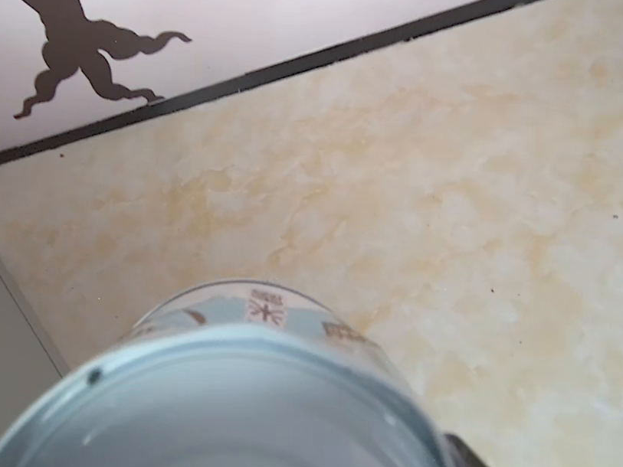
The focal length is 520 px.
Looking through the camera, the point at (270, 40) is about 57.4 cm away.
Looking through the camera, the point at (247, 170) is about 52.4 cm away.
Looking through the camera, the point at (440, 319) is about 43.3 cm away.
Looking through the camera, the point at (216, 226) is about 50.7 cm away.
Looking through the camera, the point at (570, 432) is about 39.0 cm away.
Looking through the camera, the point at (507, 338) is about 41.9 cm away.
